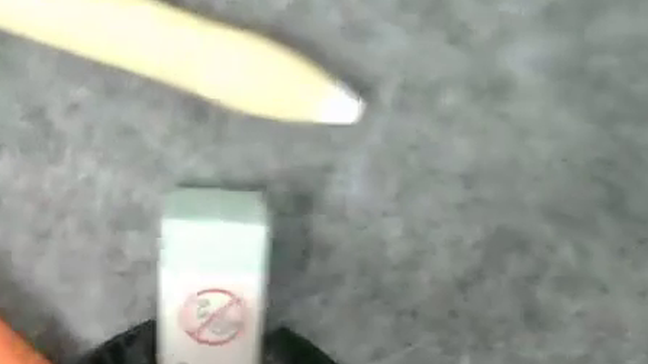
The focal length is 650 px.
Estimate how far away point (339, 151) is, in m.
0.106
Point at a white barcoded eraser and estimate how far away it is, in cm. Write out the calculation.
Position in the image: (215, 229)
Endpoints: (158, 354), (260, 359)
Span in pixels = √((260 − 158)² + (359 − 354)²) = 102 px
Actual span ≈ 1.8 cm
Depth = focal length × actual span ÷ span in pixels = 650 × 1.8 ÷ 102 = 11.5 cm
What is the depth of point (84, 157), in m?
0.107
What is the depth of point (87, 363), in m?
0.111
